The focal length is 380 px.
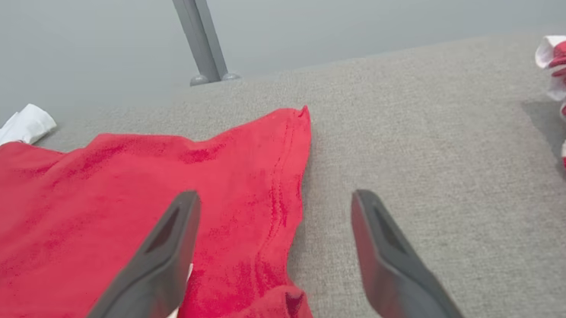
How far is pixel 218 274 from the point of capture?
0.171 meters

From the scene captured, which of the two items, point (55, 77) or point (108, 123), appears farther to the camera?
point (55, 77)

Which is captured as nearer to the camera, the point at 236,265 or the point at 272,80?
the point at 236,265

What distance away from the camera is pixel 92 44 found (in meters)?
0.689

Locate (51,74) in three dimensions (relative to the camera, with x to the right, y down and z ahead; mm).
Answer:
(-465, -169, 728)

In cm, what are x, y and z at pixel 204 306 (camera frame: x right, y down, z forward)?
(-3.6, 6.5, 16.4)

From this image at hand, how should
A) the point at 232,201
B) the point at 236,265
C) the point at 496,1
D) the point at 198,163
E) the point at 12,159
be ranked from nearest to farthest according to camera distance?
the point at 236,265
the point at 232,201
the point at 198,163
the point at 12,159
the point at 496,1

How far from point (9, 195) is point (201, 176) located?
5.99 inches

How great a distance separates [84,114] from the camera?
15.21 inches

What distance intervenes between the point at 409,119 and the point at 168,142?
0.556 ft

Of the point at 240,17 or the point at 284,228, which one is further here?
the point at 240,17

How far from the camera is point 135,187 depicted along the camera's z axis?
238 mm

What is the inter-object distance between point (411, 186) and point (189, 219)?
151 millimetres

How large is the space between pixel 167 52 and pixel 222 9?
141mm

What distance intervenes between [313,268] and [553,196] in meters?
0.127

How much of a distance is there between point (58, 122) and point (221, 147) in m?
0.239

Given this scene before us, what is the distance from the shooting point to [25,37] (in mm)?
680

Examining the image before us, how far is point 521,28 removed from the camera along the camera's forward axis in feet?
2.106

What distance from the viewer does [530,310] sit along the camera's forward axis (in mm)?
150

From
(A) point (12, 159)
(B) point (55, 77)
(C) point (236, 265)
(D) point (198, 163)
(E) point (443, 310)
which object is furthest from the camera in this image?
(B) point (55, 77)

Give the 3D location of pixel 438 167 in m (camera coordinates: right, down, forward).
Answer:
(0.089, 0.005, 0.220)

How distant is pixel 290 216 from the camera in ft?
0.569

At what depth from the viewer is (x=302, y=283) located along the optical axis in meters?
0.172
